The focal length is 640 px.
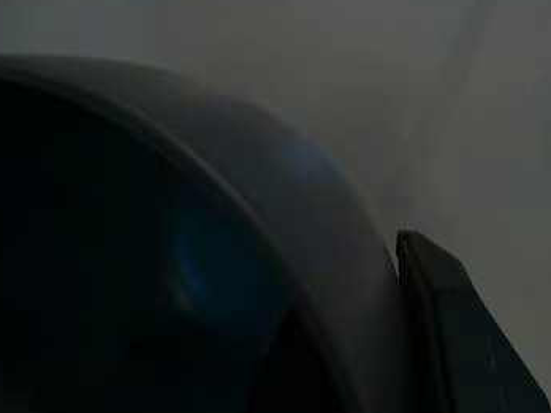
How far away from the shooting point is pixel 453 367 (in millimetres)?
71

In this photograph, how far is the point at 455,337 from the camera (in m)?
0.076

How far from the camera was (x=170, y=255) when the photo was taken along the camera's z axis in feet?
0.479

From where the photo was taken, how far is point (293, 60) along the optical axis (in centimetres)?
85.2

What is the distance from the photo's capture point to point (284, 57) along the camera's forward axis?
856mm

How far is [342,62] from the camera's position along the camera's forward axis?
842mm

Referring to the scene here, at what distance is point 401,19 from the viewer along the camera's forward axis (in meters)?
0.835

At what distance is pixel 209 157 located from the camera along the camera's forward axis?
67mm

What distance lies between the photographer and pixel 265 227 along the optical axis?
0.064m
